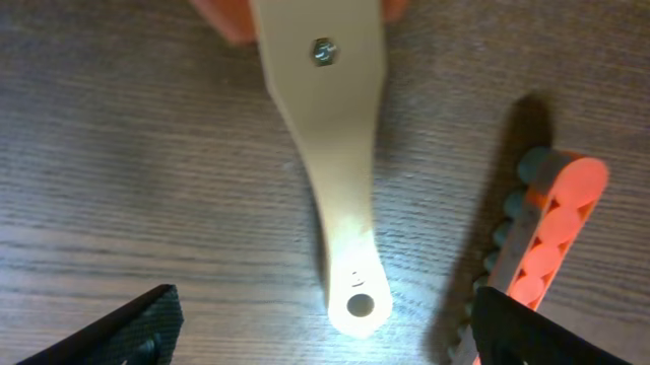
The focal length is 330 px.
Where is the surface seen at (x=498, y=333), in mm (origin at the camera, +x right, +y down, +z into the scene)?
(44, 38, 81)

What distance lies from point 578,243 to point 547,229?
0.05 m

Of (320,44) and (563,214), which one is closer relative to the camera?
(320,44)

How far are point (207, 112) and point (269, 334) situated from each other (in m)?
0.10

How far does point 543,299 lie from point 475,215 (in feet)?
0.20

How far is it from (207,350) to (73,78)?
0.381 feet

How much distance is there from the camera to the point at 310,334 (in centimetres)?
14.5

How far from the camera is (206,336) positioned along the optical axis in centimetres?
13.9

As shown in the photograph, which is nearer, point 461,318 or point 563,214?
point 563,214

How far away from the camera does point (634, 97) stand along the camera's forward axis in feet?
0.42

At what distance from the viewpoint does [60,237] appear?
118mm

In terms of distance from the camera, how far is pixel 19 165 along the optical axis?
109mm

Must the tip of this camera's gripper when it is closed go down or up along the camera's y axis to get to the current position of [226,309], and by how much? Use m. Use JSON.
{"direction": "down", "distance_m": 0.018}

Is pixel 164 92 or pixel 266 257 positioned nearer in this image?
pixel 164 92

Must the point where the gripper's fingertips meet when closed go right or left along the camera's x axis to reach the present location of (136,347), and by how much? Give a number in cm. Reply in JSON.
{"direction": "left", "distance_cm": 4.2}

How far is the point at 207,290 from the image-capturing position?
13.2cm

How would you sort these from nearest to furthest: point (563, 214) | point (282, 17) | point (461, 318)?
1. point (282, 17)
2. point (563, 214)
3. point (461, 318)

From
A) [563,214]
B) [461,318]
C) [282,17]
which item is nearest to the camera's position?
[282,17]

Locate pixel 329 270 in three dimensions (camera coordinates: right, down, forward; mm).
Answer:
(3, 32, 117)

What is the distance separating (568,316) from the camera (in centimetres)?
16.0

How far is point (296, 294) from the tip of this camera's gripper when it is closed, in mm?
46

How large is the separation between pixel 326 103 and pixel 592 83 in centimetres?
10.5

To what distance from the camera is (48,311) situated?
0.13 metres

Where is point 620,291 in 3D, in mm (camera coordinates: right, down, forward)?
(145, 54, 159)

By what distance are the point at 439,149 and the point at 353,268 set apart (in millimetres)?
54

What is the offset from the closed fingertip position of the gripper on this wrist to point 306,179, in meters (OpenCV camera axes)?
(-0.006, -0.035, 0.027)

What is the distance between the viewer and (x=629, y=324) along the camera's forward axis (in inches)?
6.56
